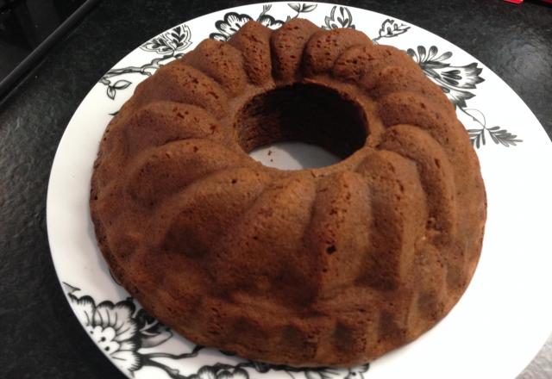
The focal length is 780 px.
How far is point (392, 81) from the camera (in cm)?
45.5
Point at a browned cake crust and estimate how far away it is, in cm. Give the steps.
Position in the image: (290, 222)
Edge pixels: (93, 174), (483, 222)
Span in pixels = √((483 - 93)² + (222 - 174)²) = 393 px
True span ≈ 21.3 cm
Distance = focal length · true span / span in pixels = 780 · 21.3 / 393 = 42.3 cm
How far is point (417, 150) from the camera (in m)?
0.424
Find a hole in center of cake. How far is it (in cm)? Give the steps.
Position in the image: (301, 127)
Edge pixels: (235, 128), (366, 123)
Span in pixels = √((366 - 235)² + (128 - 123)²) = 131 px
True span ≈ 8.3 cm
Distance = focal length · true span / span in pixels = 780 · 8.3 / 131 = 49.4 cm
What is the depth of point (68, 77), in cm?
64.3
